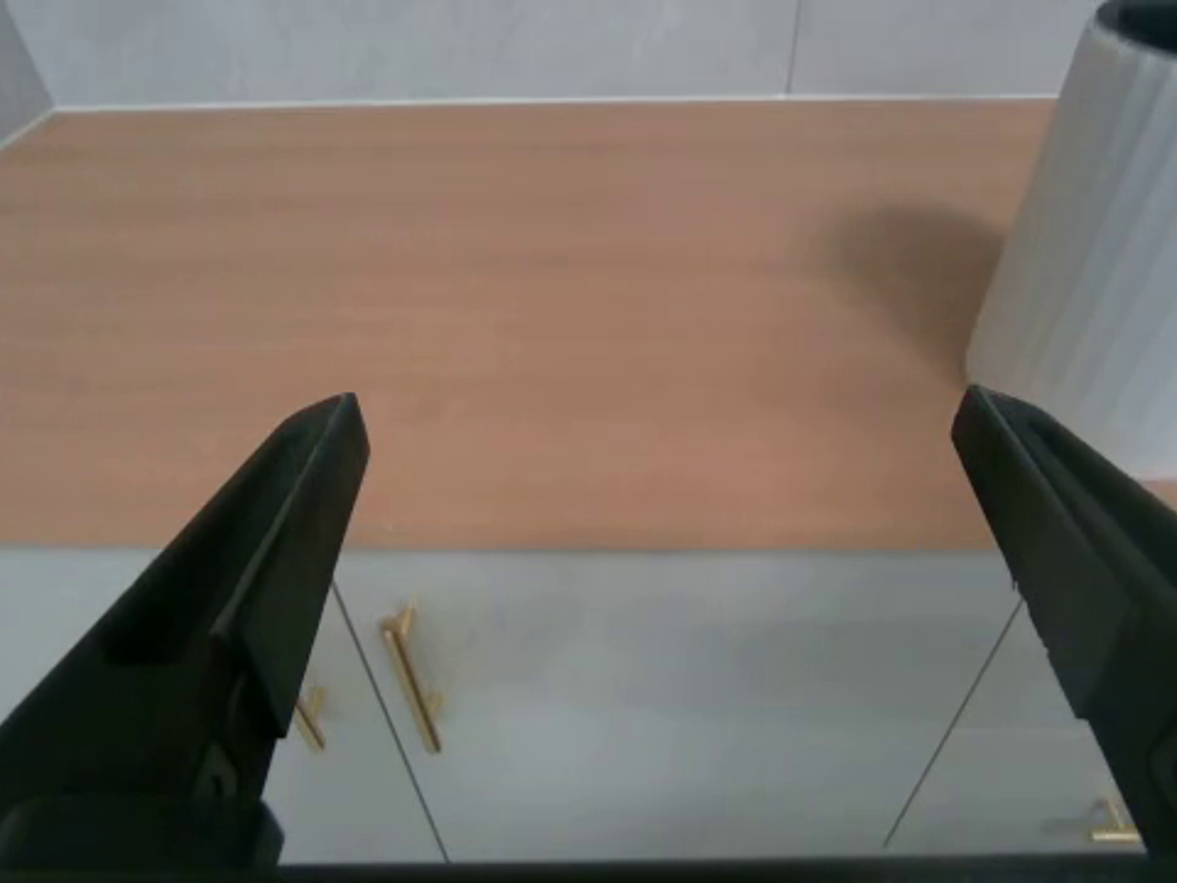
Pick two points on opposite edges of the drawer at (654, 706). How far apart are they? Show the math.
True size ≈ 39.6 cm
Endpoints: (388, 706), (957, 706)
Size in pixels = 957 − 388 = 569 px
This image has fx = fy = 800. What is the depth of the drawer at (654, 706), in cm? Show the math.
Depth = focal length × true size / size in pixels = 800 × 39.6 / 569 = 55.7 cm
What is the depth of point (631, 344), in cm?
52.1
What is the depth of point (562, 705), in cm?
55.2
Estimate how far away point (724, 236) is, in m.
0.628
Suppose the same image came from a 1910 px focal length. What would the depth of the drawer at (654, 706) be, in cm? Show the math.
Depth = focal length × true size / size in pixels = 1910 × 39.6 / 569 = 132.9 cm
